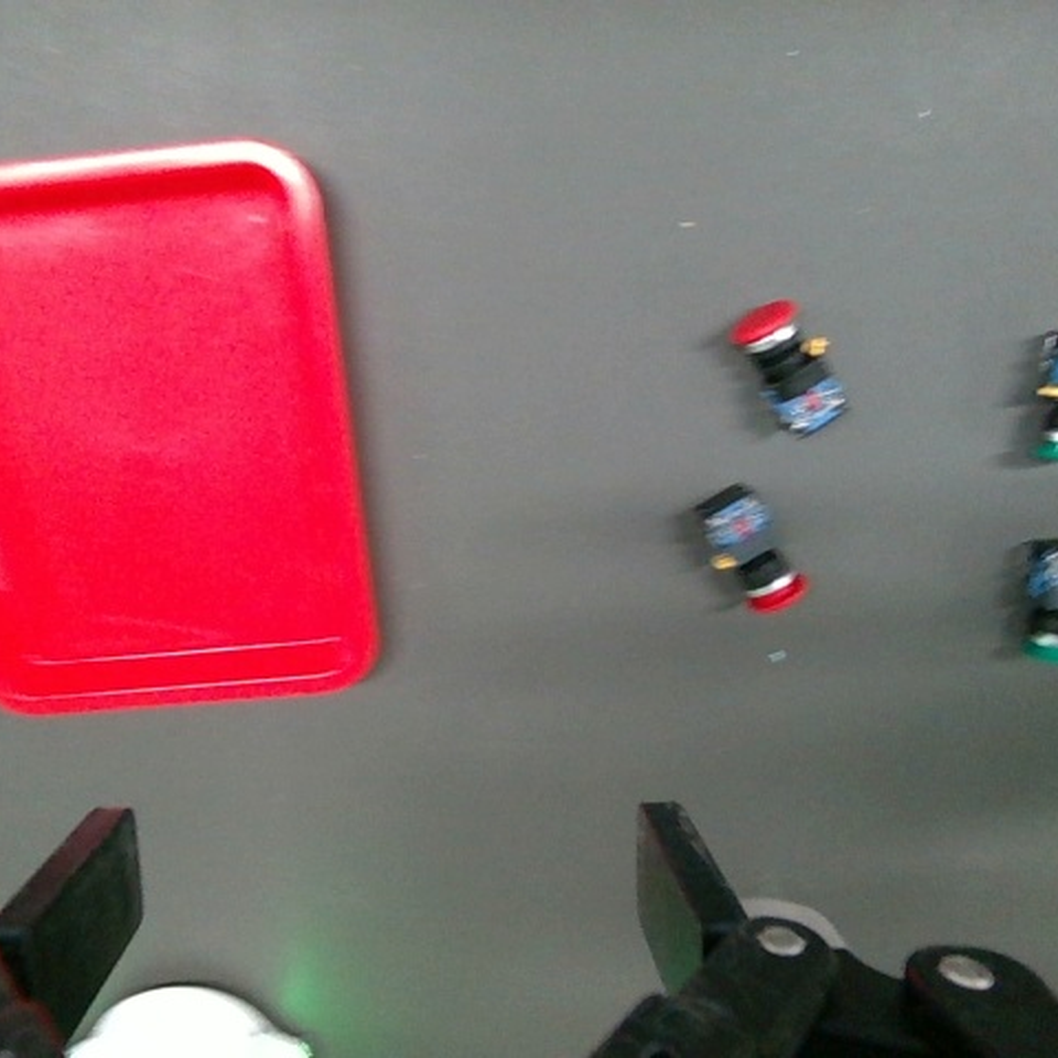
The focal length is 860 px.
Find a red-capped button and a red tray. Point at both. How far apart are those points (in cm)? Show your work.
Red-capped button: pixel (770, 318), depth ≈ 48.8 cm
Red tray: pixel (102, 331), depth ≈ 51.3 cm
Difference in the image plane ≈ 39.3 cm
Depth difference = 51.3 − 48.8 = 2.5 cm
Total distance = √(difference in the image plane² + depth difference²) = √(39.3² + 2.5²) = 39.4 cm
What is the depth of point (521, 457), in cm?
53.7
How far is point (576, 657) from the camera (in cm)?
57.7
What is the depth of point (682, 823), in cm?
13.9
